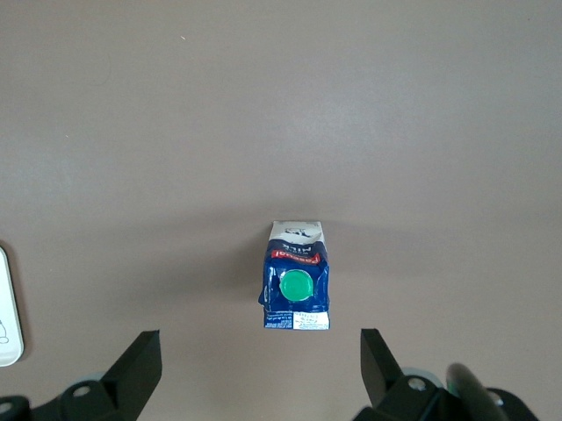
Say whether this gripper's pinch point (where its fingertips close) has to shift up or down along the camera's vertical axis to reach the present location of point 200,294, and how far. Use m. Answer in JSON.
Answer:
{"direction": "down", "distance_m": 0.078}

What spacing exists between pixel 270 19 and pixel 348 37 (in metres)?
0.118

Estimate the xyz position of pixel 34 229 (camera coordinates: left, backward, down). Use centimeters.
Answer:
(41.1, -55.7, 2.9)

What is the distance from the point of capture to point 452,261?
0.547 meters

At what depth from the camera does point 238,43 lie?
0.507 metres

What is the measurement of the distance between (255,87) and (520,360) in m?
0.627

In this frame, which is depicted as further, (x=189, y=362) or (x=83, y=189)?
(x=189, y=362)

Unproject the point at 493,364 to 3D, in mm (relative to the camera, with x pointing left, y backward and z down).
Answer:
(-358, -572, 260)

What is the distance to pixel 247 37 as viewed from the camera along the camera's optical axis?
0.505m

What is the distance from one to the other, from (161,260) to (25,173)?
25.8 cm

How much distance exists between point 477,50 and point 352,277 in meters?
0.393

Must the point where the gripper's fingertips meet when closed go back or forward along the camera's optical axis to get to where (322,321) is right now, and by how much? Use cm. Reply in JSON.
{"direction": "forward", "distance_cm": 18.9}

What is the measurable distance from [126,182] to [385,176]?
0.410 m

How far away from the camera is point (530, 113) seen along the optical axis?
1.675 feet

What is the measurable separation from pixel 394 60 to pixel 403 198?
210mm

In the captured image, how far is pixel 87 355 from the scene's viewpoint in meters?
0.588

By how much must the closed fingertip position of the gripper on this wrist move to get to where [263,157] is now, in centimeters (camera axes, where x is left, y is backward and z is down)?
(1.9, -36.7, -14.5)

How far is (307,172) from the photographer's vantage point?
532 mm

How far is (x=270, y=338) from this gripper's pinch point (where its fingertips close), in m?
0.440

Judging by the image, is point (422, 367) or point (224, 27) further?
point (422, 367)

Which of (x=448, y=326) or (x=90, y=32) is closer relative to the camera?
(x=90, y=32)

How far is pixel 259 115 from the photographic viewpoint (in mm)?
522

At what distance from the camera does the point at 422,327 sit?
56.5 centimetres

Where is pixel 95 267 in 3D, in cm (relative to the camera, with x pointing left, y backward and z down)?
(31.4, -56.4, 9.2)

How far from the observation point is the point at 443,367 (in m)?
0.575
